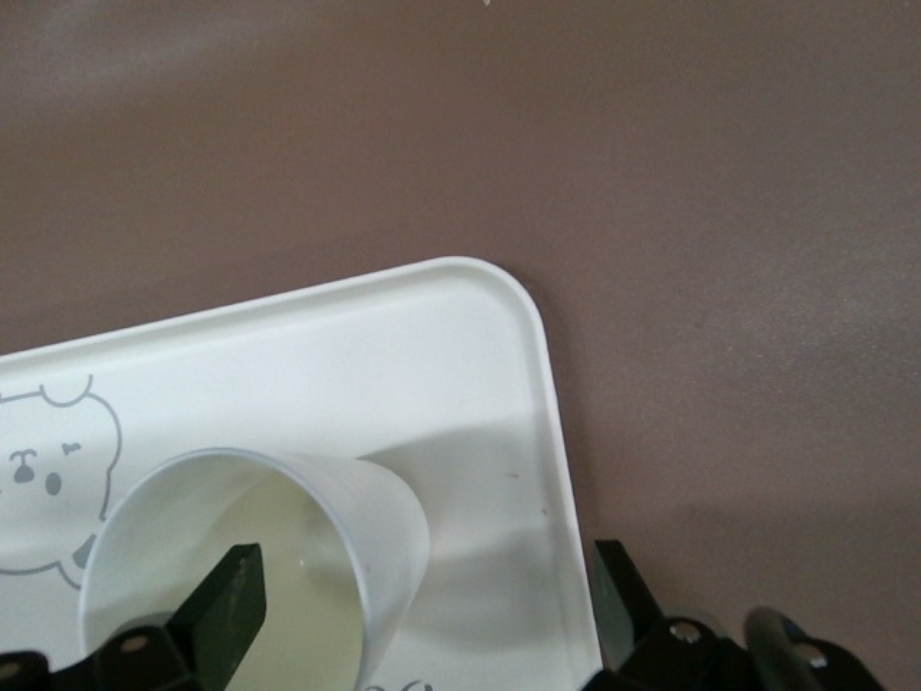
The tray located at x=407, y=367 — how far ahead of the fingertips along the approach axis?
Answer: About 5.0 cm.
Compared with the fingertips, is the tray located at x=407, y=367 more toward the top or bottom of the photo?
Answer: Top.
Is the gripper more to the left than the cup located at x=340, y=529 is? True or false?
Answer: False.
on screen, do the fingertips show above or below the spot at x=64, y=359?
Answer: Below.
